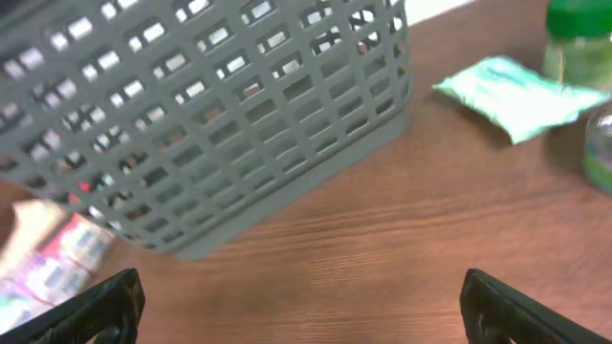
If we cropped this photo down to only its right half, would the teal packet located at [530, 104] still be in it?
Yes
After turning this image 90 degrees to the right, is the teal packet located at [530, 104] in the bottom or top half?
Bottom
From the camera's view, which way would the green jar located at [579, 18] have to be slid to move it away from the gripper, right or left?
Right
